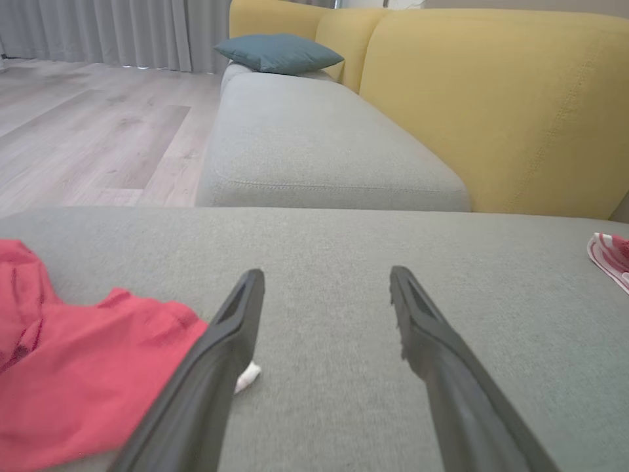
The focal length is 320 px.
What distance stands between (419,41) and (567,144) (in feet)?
2.06

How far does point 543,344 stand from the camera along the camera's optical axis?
25.5cm

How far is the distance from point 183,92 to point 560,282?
8.942 feet

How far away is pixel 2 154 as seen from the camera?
1282mm

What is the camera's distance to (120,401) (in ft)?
0.58

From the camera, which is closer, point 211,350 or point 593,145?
point 211,350

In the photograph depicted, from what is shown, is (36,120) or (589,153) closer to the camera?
(589,153)

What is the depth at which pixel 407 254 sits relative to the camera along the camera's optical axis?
0.35 m

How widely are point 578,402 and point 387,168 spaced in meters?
0.51

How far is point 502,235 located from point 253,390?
0.37m

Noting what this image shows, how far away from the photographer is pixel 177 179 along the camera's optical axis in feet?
4.15

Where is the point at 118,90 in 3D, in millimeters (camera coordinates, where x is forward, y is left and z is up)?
(2312, 1385, 1027)

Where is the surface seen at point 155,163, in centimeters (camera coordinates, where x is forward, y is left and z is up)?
(136.3, 66.1, 30.1)

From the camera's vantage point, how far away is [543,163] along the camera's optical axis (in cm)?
58.8

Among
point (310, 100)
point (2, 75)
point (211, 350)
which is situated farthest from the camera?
point (2, 75)

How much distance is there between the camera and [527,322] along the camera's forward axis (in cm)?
27.5

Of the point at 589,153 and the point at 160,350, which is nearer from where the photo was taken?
the point at 160,350

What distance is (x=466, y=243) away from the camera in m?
0.38

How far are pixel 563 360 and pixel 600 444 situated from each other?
65 mm

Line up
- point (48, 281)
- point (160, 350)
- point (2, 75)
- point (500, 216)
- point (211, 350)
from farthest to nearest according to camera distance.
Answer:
point (2, 75) > point (500, 216) > point (48, 281) > point (160, 350) > point (211, 350)

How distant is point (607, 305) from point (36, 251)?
0.57m

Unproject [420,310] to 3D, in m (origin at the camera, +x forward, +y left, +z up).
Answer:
(0.085, -0.029, -0.020)

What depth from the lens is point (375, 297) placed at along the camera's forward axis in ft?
0.93
